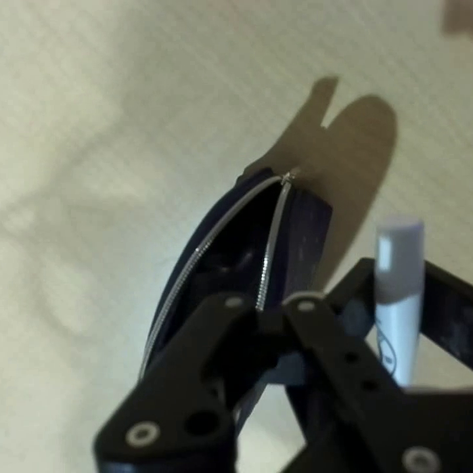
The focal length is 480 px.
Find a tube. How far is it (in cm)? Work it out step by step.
Location: (399, 283)
Edges: (375, 301), (423, 301)
Size in pixels = 423 - 375 = 48 px
True size ~ 1.6 cm
Depth = focal length * true size / size in pixels = 480 * 1.6 / 48 = 16.0 cm
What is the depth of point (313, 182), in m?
0.293
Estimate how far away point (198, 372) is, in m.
0.099
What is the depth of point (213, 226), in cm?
20.3
